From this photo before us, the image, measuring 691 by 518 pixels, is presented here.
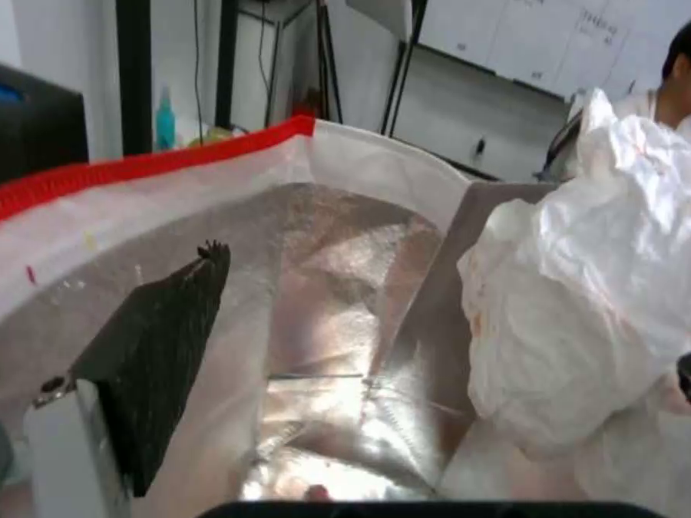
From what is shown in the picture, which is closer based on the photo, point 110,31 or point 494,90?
point 110,31

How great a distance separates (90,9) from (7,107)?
255 millimetres

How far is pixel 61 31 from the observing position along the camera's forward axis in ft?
2.064

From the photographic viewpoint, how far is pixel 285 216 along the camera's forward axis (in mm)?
216

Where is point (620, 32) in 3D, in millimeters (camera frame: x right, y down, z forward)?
(1677, -1035, 2185)

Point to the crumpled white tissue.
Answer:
(598, 305)

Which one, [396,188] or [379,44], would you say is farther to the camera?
[379,44]

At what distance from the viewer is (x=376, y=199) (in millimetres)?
222

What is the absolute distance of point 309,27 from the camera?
7.463 feet

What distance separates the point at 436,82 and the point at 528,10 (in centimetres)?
61.7

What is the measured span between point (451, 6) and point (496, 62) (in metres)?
0.387

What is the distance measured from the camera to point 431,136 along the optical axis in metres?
2.657

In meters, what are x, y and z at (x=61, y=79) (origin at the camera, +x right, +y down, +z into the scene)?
(-0.491, -0.233, 0.646)

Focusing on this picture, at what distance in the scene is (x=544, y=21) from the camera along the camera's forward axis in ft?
7.202

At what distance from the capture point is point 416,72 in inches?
97.70

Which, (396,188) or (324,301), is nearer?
(396,188)

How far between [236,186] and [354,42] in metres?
2.487

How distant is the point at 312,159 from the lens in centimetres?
20.8
